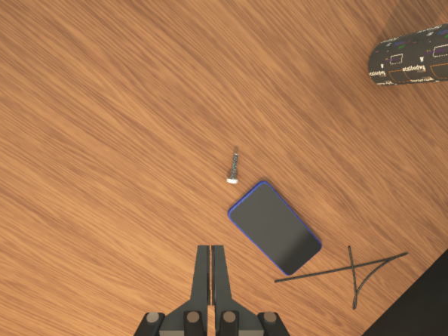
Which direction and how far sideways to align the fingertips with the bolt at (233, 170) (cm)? 3.1 cm to the right
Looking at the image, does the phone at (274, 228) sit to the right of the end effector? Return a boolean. true
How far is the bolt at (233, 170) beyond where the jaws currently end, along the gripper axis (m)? 0.197 m
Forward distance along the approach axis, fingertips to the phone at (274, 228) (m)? 0.192 m
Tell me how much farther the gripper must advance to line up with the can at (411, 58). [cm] 19.3 cm
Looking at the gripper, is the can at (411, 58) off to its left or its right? right
